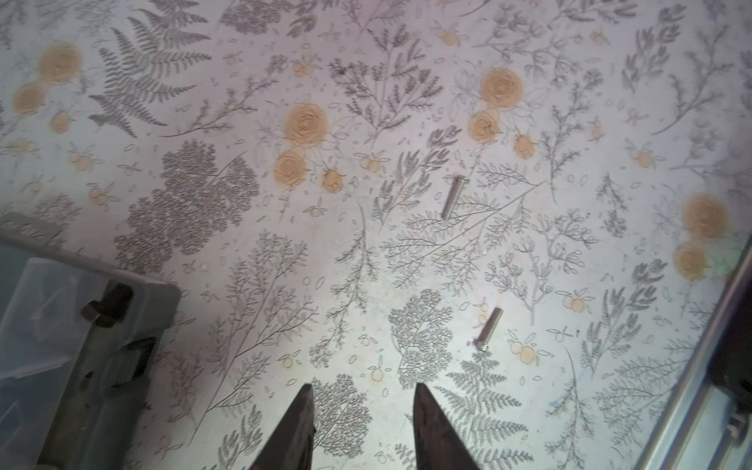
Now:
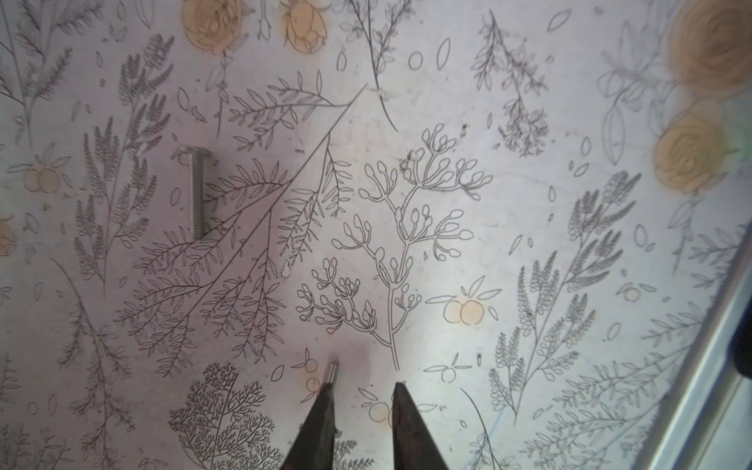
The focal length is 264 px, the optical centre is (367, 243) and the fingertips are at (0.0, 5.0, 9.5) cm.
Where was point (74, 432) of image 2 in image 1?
[326, 304]
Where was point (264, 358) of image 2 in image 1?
[459, 294]
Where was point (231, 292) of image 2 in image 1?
[451, 253]
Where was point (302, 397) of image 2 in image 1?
[474, 325]
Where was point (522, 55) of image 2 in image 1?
[618, 193]
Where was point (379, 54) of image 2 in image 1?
[555, 170]
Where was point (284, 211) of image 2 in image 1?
[492, 222]
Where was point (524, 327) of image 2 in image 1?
[603, 322]
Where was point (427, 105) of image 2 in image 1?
[572, 198]
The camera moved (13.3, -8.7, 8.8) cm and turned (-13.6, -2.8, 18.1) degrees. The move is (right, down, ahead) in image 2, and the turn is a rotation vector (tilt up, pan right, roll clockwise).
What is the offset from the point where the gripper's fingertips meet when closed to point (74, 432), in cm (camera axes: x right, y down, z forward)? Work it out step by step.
Match in image 1: (326, 304)
Lens distortion: small
With the camera's turn undone = (326, 304) rotated by (13.6, 2.8, -18.1) degrees = (351, 248)
Disparity in x = 351 − 74 = 277 px
Pixels from centre = 351 − 367 = -16 px
Depth = (focal length × move right − pixels from centre × move ahead) / disparity = (264 × 13.3 − (-16) × 8.8) / 277 = (3511.2 − (-140.8)) / 277 = 3652 / 277 = 13.2 cm
Right of the camera ≈ -14.8 cm
Down from the camera ≈ 8.9 cm
Offset = (right, down, depth) − fingertips = (-14.8, 8.9, 13.2) − (0.0, 5.0, 9.5) = (-14.8, 3.9, 3.7) cm
Is that point where the fingertips would close? no
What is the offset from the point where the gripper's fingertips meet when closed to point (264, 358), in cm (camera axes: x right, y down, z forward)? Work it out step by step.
Match in image 1: (459, 294)
Lens distortion: small
With the camera's turn undone = (459, 294) rotated by (13.6, 2.8, -18.1) degrees = (475, 199)
Disparity in x = 475 − 264 = 211 px
Pixels from centre = 475 − 367 = 108 px
Depth = (focal length × move right − pixels from centre × move ahead) / disparity = (264 × 13.3 − 108 × 8.8) / 211 = (3511.2 − 950.4) / 211 = 2560.8 / 211 = 12.1 cm
Right of the camera ≈ -4.7 cm
Down from the camera ≈ 4.9 cm
Offset = (right, down, depth) − fingertips = (-4.7, 4.9, 12.1) − (0.0, 5.0, 9.5) = (-4.7, -0.1, 2.6) cm
Is that point where the fingertips would close? no
